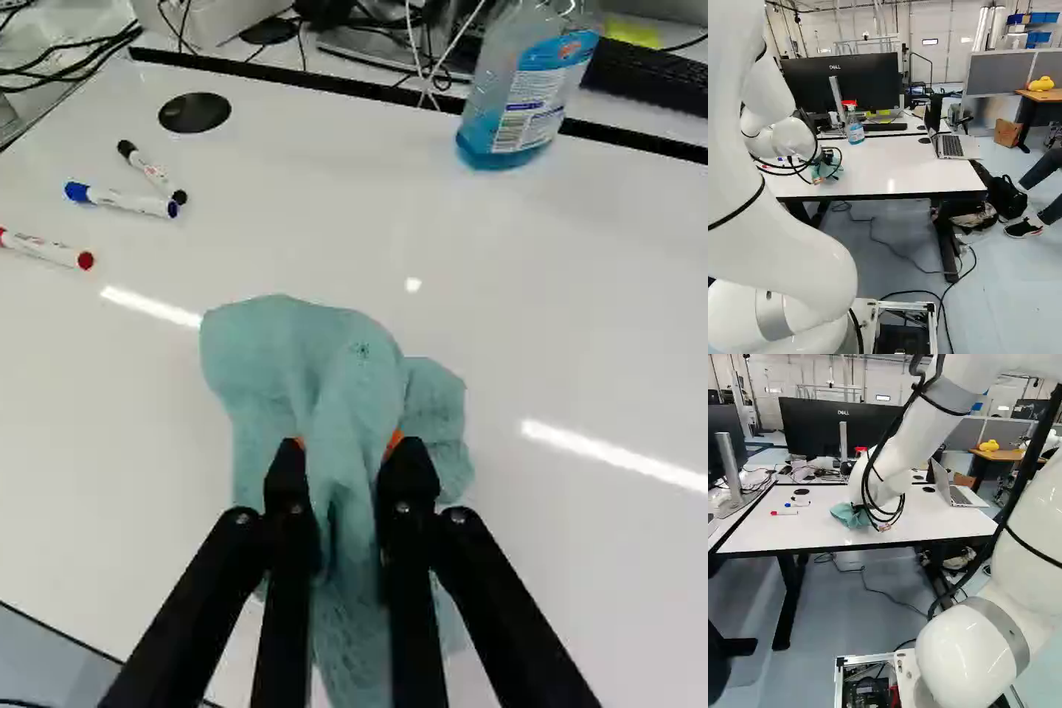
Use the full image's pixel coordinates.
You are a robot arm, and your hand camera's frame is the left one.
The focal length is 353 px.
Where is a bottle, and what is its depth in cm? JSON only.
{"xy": [532, 84], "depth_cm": 31.4}
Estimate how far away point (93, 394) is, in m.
0.271
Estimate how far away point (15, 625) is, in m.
0.813
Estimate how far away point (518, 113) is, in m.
0.334
